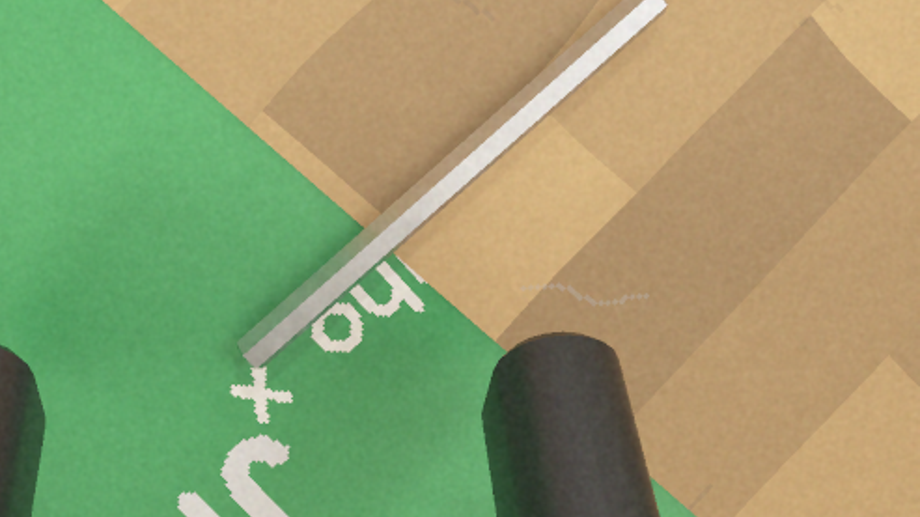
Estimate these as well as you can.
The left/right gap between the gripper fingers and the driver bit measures 2 cm to the right.
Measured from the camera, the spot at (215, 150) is 13 cm away.
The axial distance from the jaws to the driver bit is 2 cm.
